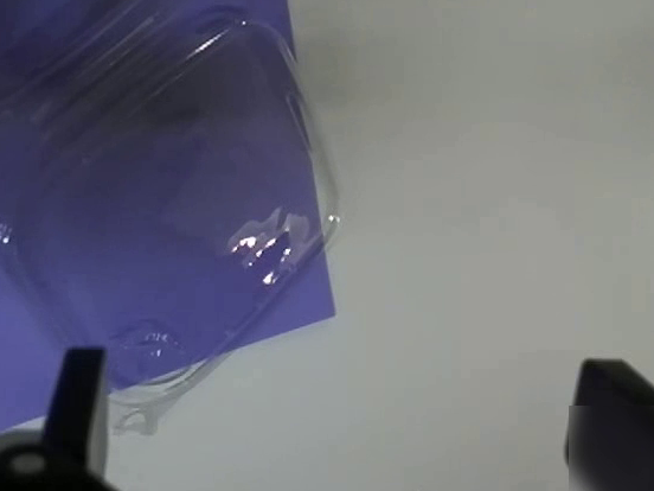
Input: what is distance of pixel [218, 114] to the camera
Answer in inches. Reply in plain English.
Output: The distance between the lens and pixel [218, 114] is 17.1 in.
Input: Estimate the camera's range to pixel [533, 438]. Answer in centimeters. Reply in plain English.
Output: The z-distance from the camera to pixel [533, 438] is 59.7 cm.
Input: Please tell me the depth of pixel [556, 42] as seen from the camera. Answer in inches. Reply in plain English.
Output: The distance from the camera to pixel [556, 42] is 22.7 in.
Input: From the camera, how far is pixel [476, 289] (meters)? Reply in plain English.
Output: Seen from the camera, pixel [476, 289] lies at a depth of 0.554 m.
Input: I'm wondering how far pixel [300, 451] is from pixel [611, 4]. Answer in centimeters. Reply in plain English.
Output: The estimated distance from pixel [300, 451] to pixel [611, 4] is 35.1 cm.
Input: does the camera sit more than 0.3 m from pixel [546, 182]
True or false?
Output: true
